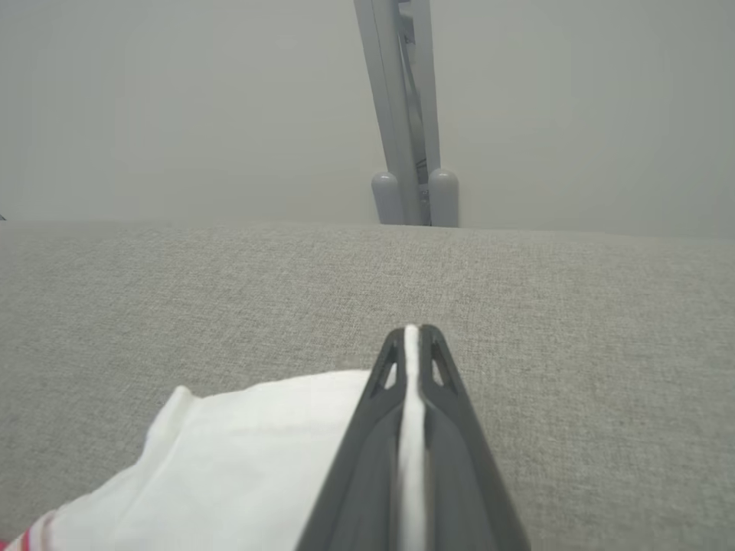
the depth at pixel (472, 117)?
41.2 centimetres
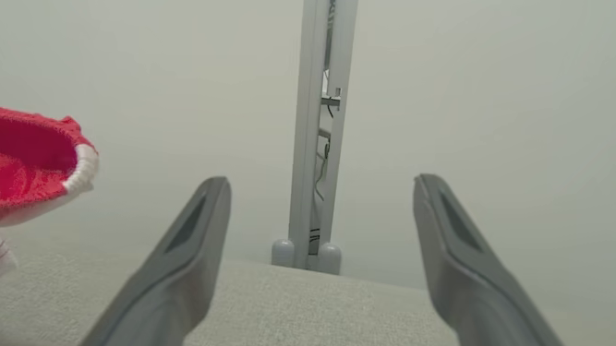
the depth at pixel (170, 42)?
67.6 centimetres
